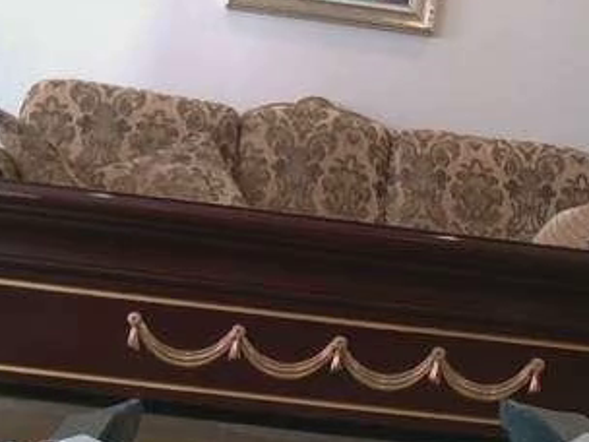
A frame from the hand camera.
### I'd like the distance from the camera to point 469,293.
1. 1.17 m 2. 1.67 m 3. 0.82 m 4. 0.57 m
3.

### Find the real distance, not the image one, between point 545,111 and the table at 258,284.
1. 10.14 m 2. 2.43 m 3. 6.30 m 4. 3.91 m
2.

### I wonder if the table at 258,284 is further away from the camera than point 545,111.
1. No 2. Yes
1.

### Checking: how far is point 41,6 from my camera right now?
1. 2.88 m 2. 5.41 m
1.

### If you measured from the camera, would point 41,192 or point 363,20 be closer?
1. point 41,192 2. point 363,20
1.

### Range to point 479,78?
1. 1.64 m 2. 2.96 m
2.

### Tell me the distance between the camera and point 303,241.
1. 4.41 m 2. 2.49 m 3. 0.79 m 4. 1.40 m
3.

